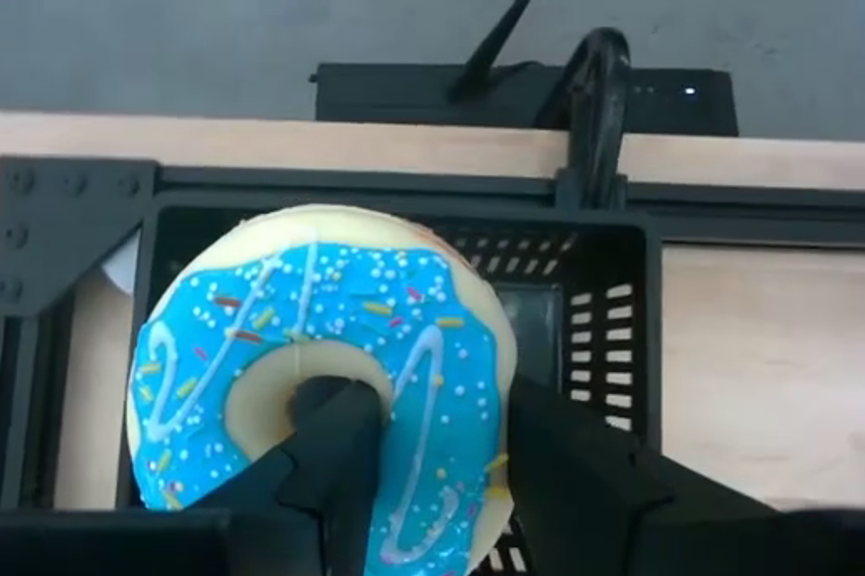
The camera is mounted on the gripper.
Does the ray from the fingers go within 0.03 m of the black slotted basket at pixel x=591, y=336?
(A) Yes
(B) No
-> (B) No
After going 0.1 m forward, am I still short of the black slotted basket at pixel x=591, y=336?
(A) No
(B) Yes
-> (A) No
